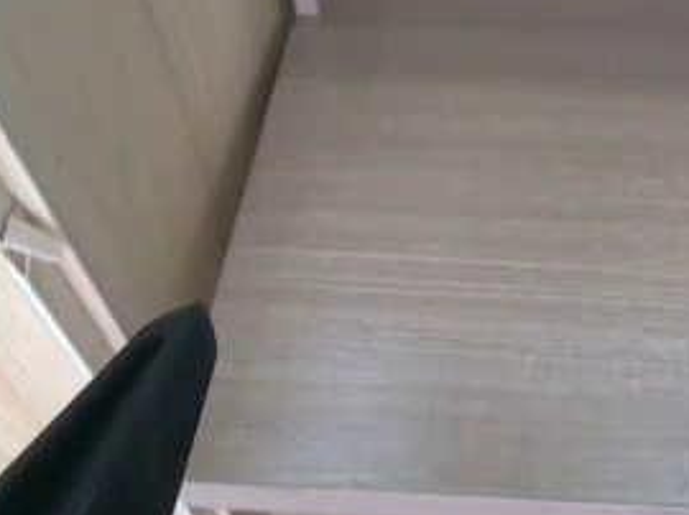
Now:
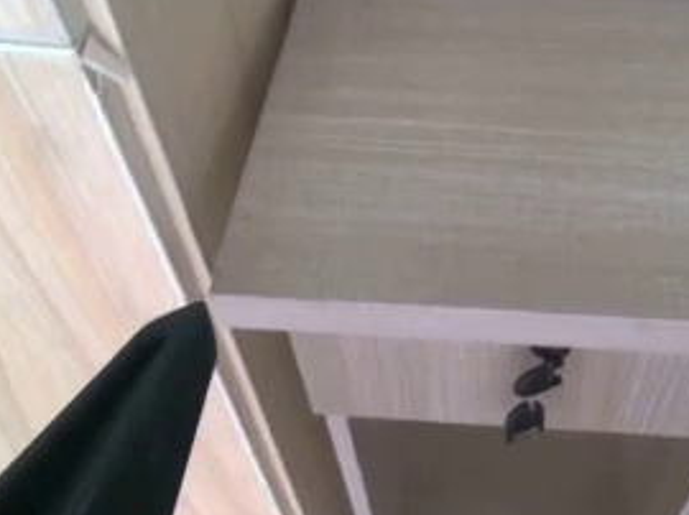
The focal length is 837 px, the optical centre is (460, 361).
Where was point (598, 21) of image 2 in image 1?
[605, 126]
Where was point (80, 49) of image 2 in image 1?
[0, 233]
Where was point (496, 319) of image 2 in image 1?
[494, 506]
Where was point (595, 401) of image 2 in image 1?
out of view
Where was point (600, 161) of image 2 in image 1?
[611, 302]
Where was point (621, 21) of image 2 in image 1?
[631, 126]
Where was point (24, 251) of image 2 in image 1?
out of view
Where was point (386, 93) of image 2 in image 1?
[369, 218]
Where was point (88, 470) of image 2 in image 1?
on the gripper
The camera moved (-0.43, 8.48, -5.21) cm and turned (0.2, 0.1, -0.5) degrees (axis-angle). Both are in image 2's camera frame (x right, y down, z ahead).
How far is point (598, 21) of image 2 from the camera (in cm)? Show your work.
In image 1: (605, 126)
Lens distortion: small
With the camera's turn undone = (605, 126) rotated by (-0.2, -0.1, 0.5) degrees = (605, 130)
Disparity in y = 130 - 21 = 109 px
Pixels from centre = 130 - 361 = -231 px
Depth = (focal length * move down - pixels from centre * move ahead) / disparity = (837 * 8.48 - (-231) * (-5.21)) / 109 = (7097.76 - 1203.51) / 109 = 5894.25 / 109 = 54.1 cm
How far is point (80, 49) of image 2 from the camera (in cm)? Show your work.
In image 1: (0, 233)
Lens distortion: small
With the camera's turn undone = (0, 233) rotated by (-0.2, -0.1, 0.5) degrees = (-1, 232)
Disparity in y = 232 - 49 = 183 px
Pixels from centre = 232 - 361 = -129 px
Depth = (focal length * move down - pixels from centre * move ahead) / disparity = (837 * 8.48 - (-129) * (-5.21)) / 183 = (7097.76 - 672.09) / 183 = 6425.67 / 183 = 35.1 cm
